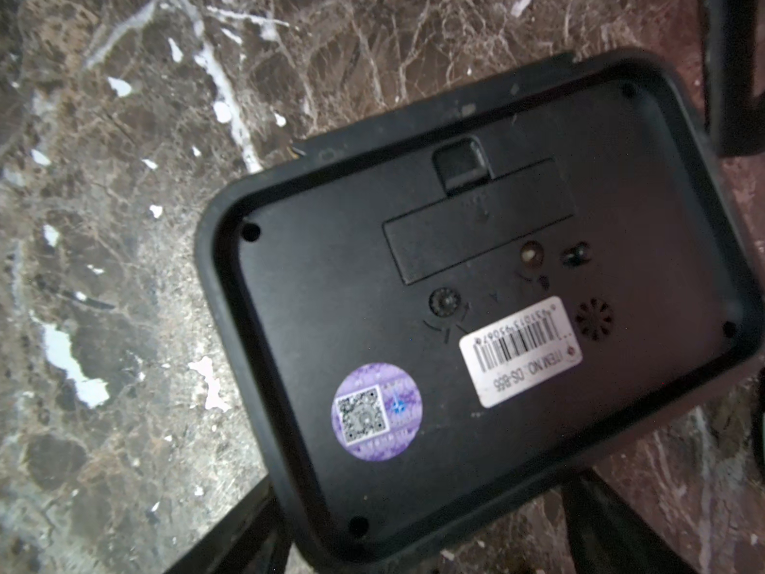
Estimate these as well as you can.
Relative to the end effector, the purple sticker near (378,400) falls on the left.
